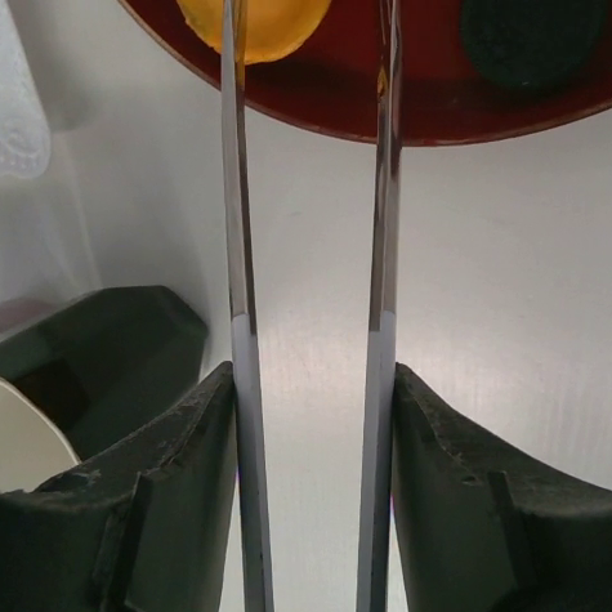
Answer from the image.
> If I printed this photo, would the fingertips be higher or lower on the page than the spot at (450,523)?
higher
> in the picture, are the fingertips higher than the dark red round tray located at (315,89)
no
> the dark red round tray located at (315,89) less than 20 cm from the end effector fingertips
yes
